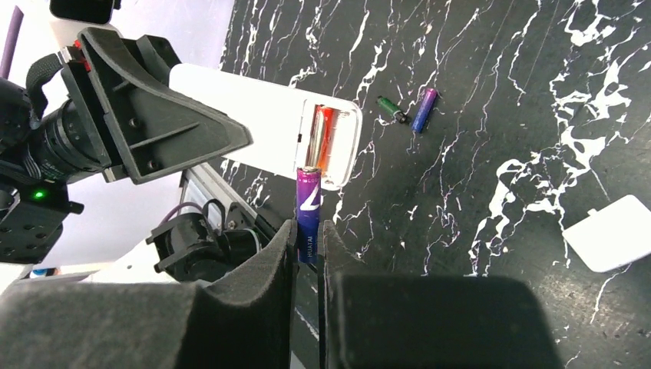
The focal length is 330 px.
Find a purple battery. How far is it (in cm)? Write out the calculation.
Pixel: (308, 173)
Edges: (308, 167), (308, 263)
Apparent size = 263 − 167 = 96 px
Real size ≈ 4.2 cm
Distance from the camera = focal length × real size / apparent size = 330 × 4.2 / 96 = 14.4 cm
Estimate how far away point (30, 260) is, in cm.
29.2
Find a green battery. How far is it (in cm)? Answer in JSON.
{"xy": [387, 105], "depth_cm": 35.2}
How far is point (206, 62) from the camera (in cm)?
65.6
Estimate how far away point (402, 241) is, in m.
0.344
